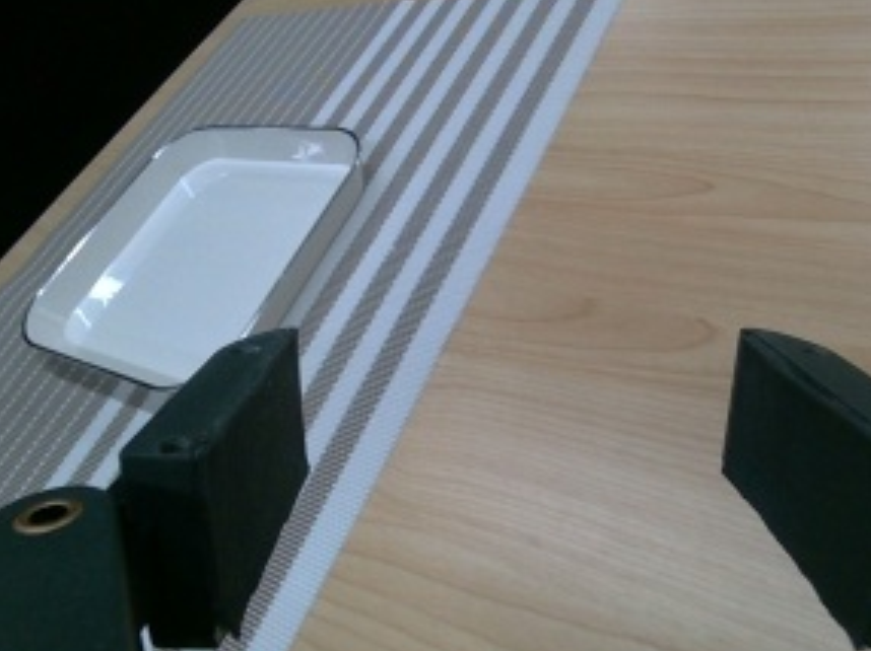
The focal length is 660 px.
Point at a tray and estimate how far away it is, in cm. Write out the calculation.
Location: (196, 250)
Endpoints: (102, 365), (307, 129)
Span in pixels = √((307 - 102)² + (365 - 129)²) = 313 px
Real span ≈ 15.5 cm
Depth = focal length · real span / span in pixels = 660 · 15.5 / 313 = 32.7 cm
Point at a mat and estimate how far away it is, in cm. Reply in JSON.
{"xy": [47, 424], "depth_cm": 30.9}
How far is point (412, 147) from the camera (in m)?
0.322
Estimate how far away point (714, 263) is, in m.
0.224
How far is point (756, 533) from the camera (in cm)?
17.3
